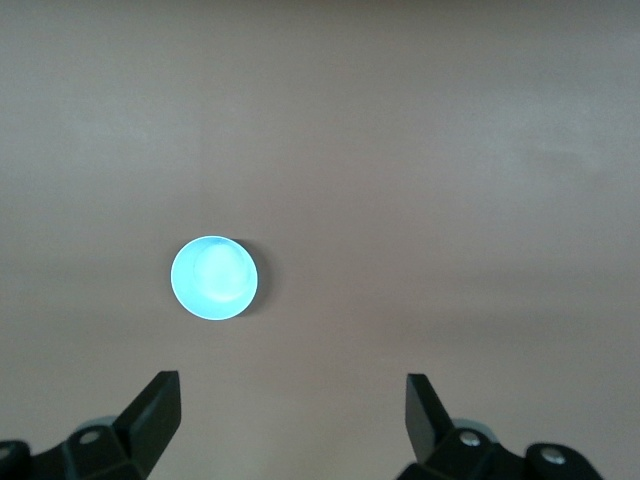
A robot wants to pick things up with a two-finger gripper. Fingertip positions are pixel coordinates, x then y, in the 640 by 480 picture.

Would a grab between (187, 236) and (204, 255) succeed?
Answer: Yes

